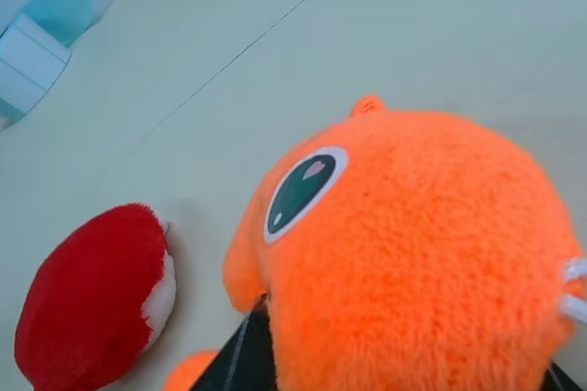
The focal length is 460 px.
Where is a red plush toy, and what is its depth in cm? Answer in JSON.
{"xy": [99, 300], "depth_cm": 15.7}
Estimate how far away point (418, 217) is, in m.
0.062
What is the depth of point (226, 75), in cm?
28.7
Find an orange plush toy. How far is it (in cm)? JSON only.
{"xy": [406, 240], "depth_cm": 6.1}
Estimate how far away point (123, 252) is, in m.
0.165
